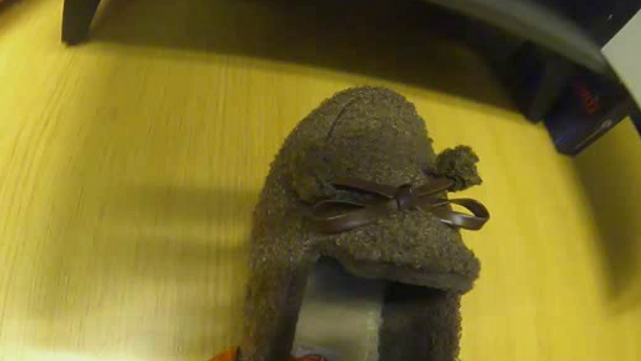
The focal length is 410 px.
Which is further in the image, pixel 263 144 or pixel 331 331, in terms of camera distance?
pixel 263 144

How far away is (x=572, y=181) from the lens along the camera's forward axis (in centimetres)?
37.6

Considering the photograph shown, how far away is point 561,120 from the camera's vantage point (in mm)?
385

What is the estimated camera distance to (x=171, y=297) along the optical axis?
7.02 inches

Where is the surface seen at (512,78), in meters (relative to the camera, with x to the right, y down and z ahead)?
(0.233, -0.137, 0.424)

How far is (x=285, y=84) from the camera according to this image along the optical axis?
0.28m

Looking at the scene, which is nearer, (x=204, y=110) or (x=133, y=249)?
(x=133, y=249)

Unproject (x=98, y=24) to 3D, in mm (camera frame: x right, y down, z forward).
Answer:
(-169, -143, 257)

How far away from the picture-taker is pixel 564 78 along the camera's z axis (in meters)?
0.35

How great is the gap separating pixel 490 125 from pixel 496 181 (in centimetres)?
7.4

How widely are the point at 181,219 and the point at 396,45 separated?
0.938 ft

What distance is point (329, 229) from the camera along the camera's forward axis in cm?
12.0

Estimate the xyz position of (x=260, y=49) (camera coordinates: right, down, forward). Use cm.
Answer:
(-4.5, -11.8, 29.9)

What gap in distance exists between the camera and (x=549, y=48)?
26.5cm

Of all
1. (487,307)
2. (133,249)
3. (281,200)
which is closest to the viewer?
(281,200)

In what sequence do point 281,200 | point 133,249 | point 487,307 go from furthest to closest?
point 487,307
point 133,249
point 281,200

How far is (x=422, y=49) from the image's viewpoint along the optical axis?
1.266 ft

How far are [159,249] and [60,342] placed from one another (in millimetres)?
75

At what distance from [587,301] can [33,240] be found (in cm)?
42.5

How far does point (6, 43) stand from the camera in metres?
0.22

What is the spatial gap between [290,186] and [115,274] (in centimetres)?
10.9

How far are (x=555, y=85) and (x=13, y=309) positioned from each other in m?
0.48
